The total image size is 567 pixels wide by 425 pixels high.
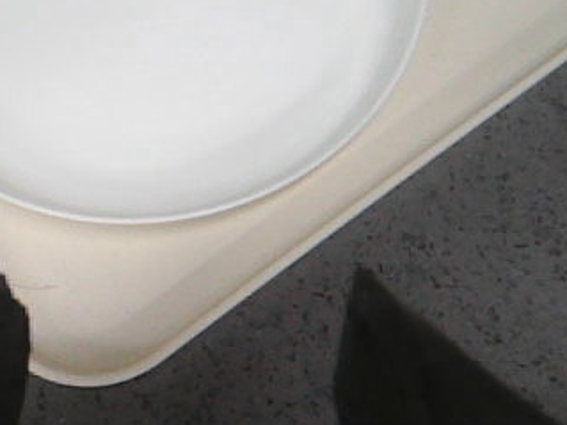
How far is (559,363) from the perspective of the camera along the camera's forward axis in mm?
261

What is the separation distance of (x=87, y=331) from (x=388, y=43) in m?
0.131

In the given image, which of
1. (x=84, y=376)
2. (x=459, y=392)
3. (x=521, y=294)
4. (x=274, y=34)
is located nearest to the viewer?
(x=459, y=392)

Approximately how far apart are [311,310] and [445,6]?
4.48 inches

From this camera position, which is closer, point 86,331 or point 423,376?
point 423,376

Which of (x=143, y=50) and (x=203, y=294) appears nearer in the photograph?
(x=203, y=294)

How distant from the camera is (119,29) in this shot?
0.288 metres

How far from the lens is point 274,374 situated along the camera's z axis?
10.01 inches

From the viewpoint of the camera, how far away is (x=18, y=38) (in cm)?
28.4

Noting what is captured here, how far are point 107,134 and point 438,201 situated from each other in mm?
105

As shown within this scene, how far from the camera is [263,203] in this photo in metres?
0.271

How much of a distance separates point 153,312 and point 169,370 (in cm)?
1.8

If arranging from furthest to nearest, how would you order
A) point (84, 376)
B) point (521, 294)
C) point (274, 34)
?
point (274, 34), point (521, 294), point (84, 376)

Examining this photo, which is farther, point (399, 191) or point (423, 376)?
point (399, 191)

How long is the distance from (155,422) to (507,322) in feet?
0.344

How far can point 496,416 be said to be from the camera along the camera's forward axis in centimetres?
8.8

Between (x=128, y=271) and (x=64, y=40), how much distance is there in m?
0.084

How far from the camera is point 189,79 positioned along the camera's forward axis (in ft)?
0.928

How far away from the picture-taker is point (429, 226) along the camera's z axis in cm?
27.3

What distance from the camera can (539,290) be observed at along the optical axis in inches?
10.55

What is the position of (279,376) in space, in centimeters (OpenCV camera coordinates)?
(-0.1, 4.6, 25.4)

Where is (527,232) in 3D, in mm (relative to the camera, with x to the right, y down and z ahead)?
(72, 5, 273)

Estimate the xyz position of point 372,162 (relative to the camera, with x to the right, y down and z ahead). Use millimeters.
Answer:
(28, -16, 278)
